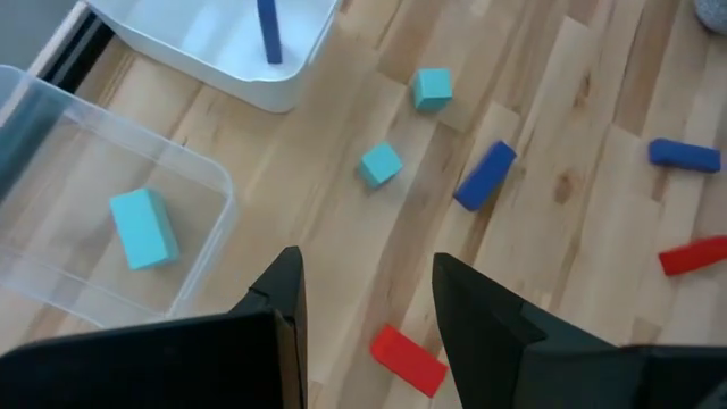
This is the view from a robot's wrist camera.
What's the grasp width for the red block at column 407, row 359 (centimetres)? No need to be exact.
3 centimetres wide.

